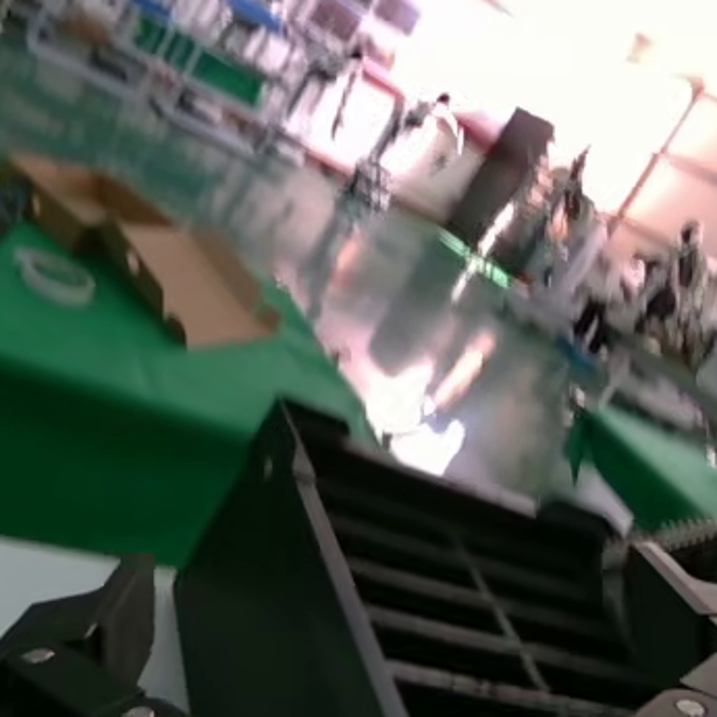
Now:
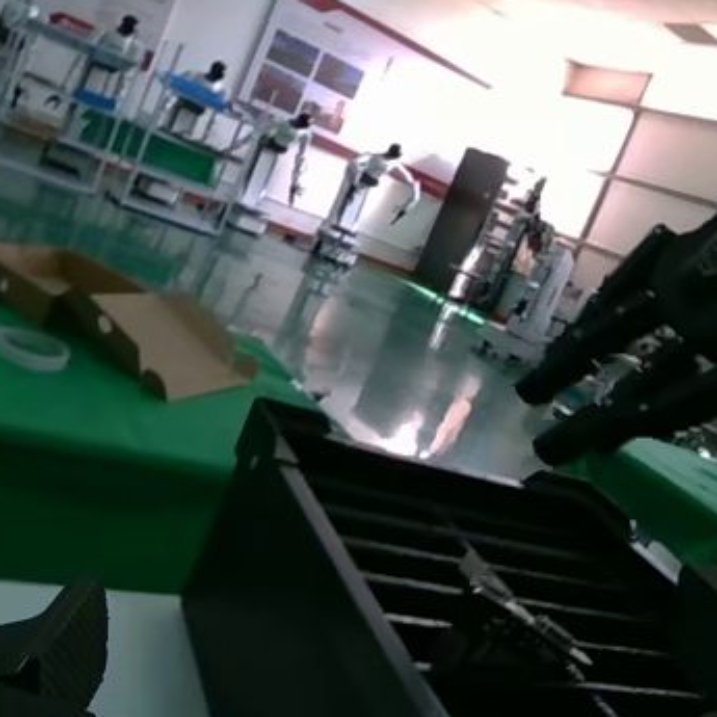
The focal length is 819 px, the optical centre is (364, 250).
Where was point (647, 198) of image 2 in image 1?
[693, 182]
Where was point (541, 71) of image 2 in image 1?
[605, 37]
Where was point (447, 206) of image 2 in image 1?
[489, 162]
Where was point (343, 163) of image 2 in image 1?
[390, 102]
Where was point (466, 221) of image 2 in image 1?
[505, 178]
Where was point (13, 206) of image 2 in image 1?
[58, 103]
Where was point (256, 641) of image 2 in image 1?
[247, 655]
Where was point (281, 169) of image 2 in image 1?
[327, 99]
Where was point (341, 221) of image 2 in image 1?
[380, 161]
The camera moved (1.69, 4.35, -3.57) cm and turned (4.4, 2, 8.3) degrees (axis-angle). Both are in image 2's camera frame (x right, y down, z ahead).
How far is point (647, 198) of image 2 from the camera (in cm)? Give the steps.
Match in image 1: (693, 182)
Lens distortion: small
With the camera's turn undone = (693, 182) rotated by (-4.4, -2, -8.3) degrees = (650, 201)
Disparity in x = 650 - 647 = 3 px, too small to triangulate
Depth ≈ 811.3 cm
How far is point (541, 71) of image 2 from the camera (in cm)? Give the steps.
Match in image 1: (605, 37)
Lens distortion: small
With the camera's turn undone = (605, 37) rotated by (-4.4, -2, -8.3) degrees = (543, 75)
Disparity in y = 75 - 71 = 4 px, too small to triangulate
Depth ≈ 877.3 cm
